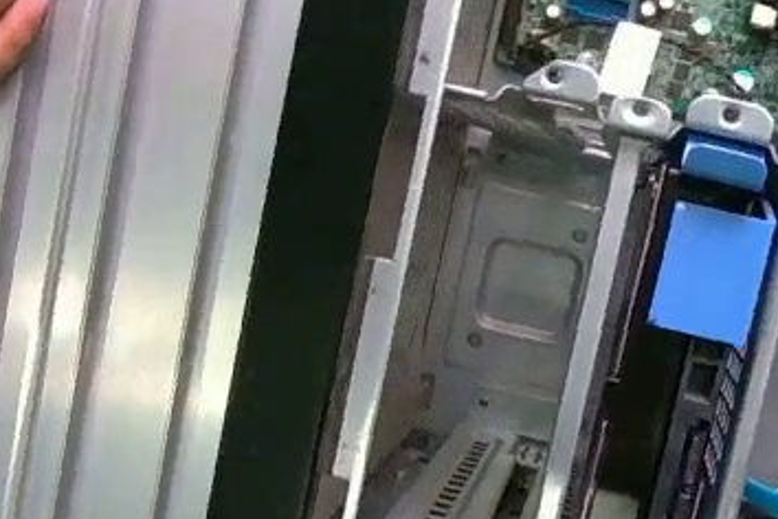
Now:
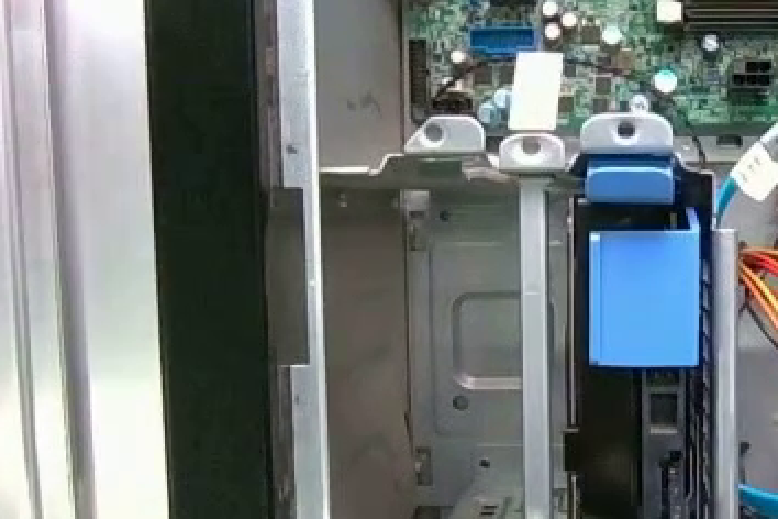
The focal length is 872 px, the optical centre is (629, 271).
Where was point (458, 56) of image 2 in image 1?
[553, 10]
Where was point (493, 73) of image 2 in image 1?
[580, 35]
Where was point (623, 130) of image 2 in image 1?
[728, 115]
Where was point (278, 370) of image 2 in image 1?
[363, 259]
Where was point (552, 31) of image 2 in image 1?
[648, 9]
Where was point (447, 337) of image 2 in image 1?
[475, 274]
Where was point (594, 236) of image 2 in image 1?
[679, 205]
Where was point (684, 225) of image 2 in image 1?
[760, 215]
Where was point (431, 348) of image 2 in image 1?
[458, 281]
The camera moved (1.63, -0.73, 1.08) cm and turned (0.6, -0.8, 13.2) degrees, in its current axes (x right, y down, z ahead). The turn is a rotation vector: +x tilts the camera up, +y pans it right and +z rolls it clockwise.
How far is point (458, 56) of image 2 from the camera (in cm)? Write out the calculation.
In image 1: (553, 10)
Lens distortion: small
With the camera's turn undone = (553, 10) rotated by (-0.6, 0.8, -13.2) degrees = (509, 43)
Shift in x = 509 − 458 = 51 px
Pixels from centre = 509 − 629 = -120 px
Depth = (focal length × move right − pixels from centre × move ahead) ÷ shift = (872 × 1.63 − (-120) × 1.08) ÷ 51 = (1421.36 − (-129.6)) ÷ 51 = 1550.96 ÷ 51 = 30.4 cm
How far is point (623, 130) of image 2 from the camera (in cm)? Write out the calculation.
In image 1: (728, 115)
Lens distortion: small
With the camera's turn undone = (728, 115) rotated by (-0.6, 0.8, -13.2) degrees = (703, 104)
Shift in x = 703 − 623 = 80 px
Pixels from centre = 703 − 629 = 74 px
Depth = (focal length × move right − pixels from centre × move ahead) ÷ shift = (872 × 1.63 − 74 × 1.08) ÷ 80 = (1421.36 − 79.92) ÷ 80 = 1341.44 ÷ 80 = 16.8 cm
